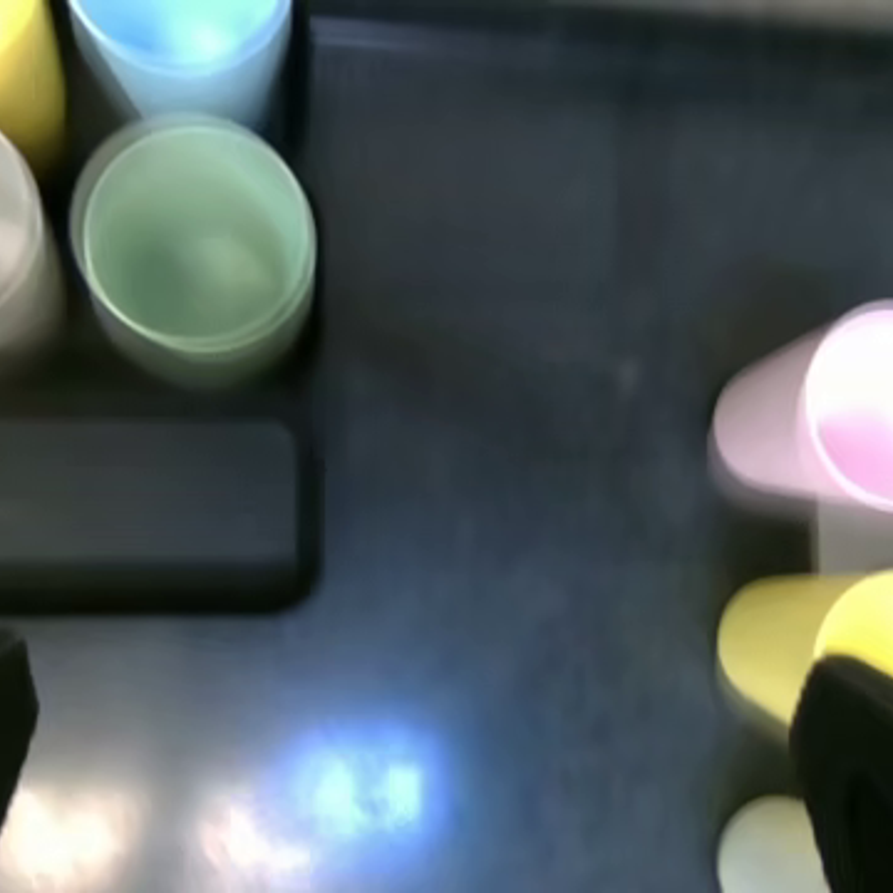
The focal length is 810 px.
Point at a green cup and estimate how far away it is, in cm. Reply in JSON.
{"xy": [194, 246], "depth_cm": 28.2}
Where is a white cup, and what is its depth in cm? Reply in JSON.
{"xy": [775, 852], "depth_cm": 33.4}
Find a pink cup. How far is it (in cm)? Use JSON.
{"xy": [874, 410], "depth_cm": 31.7}
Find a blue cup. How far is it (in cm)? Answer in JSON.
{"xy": [179, 38], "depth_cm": 27.2}
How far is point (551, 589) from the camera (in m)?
0.356
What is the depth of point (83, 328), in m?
0.334
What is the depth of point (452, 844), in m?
0.337
